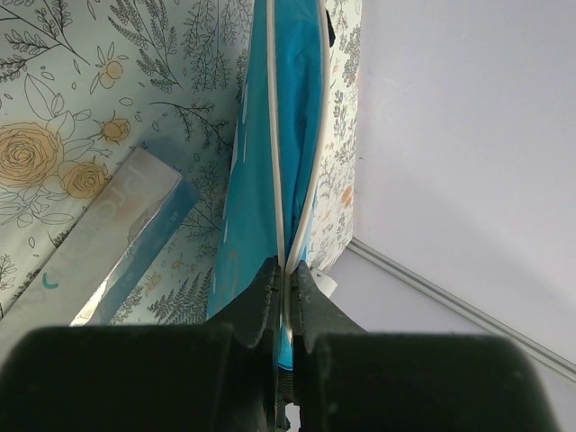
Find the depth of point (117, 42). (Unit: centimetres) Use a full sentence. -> Measured from the camera, point (117, 42) is 20.5 cm away.
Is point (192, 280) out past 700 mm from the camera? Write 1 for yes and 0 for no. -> 0
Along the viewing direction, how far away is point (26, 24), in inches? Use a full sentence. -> Measured from the camera, point (26, 24) is 6.6 in away.
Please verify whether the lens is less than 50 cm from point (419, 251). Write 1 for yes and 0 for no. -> 0
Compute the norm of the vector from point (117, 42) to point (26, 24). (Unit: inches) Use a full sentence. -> The distance from point (117, 42) to point (26, 24) is 1.8 in.
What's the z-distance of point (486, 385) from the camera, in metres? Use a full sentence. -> The distance between the lens and point (486, 385) is 0.031 m.
